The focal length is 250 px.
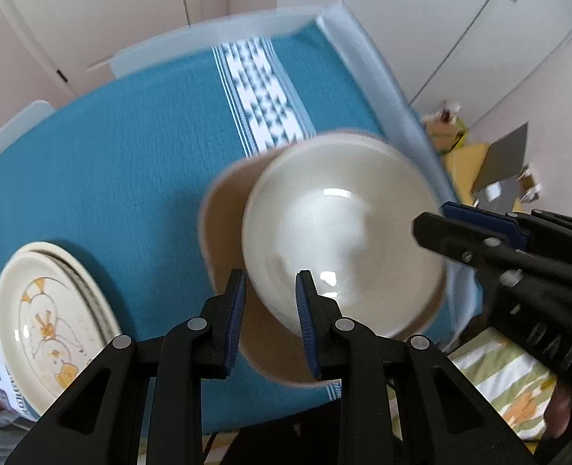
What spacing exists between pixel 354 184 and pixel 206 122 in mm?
139

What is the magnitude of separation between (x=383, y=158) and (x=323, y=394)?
17.9 cm

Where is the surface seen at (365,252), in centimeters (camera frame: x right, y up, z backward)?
(5.3, -1.3, -15.9)

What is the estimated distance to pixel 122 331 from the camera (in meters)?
0.158

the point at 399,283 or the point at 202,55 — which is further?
the point at 202,55

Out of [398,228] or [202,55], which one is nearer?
[398,228]

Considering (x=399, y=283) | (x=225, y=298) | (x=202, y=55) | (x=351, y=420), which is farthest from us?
(x=202, y=55)

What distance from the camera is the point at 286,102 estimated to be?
21.0 centimetres

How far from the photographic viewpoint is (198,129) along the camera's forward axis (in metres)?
0.196

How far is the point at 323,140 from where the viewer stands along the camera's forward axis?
12.9 cm

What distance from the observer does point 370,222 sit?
15.8cm

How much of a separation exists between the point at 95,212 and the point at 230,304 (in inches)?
6.58

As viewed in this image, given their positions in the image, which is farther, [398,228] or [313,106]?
[313,106]

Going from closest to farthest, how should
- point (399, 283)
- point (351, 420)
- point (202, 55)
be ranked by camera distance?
1. point (351, 420)
2. point (399, 283)
3. point (202, 55)

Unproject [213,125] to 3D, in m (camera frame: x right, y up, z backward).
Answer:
(-0.062, 0.093, -0.198)

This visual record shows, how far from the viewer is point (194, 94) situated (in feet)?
0.657

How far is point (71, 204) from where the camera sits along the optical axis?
166 millimetres

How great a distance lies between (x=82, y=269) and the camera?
152 mm

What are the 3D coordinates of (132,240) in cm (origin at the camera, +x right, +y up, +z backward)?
(-12.1, -0.8, -17.2)

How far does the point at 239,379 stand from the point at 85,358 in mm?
139

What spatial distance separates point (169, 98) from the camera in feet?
0.645

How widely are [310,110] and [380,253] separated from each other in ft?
0.469

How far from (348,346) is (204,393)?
150 mm
